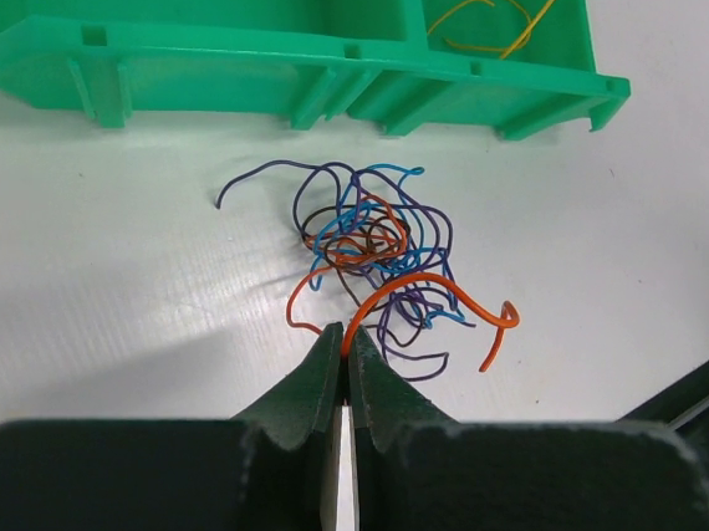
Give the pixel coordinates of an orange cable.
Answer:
(416, 276)

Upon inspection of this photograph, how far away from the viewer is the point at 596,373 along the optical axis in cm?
33.7

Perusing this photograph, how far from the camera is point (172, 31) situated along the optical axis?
0.531ft

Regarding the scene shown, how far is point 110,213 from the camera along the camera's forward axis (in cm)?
21.9

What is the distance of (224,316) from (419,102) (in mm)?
143

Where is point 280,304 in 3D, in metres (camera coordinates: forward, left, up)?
(0.248, 0.038, -0.020)

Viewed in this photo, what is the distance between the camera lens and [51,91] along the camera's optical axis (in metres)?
0.194

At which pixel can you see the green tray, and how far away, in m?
(260,49), 0.173 m

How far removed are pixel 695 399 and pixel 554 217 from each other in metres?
0.196

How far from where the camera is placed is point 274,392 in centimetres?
9.1

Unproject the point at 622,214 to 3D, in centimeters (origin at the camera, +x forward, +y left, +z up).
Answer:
(36.7, -20.1, 3.8)

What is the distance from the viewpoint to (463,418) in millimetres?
287

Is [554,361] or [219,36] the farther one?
[554,361]

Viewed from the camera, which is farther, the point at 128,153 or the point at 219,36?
the point at 128,153

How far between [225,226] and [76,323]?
0.079 m

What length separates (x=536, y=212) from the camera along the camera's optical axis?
330mm

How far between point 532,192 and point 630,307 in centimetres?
11.9

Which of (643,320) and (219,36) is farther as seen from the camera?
(643,320)

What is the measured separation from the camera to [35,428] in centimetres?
3.3
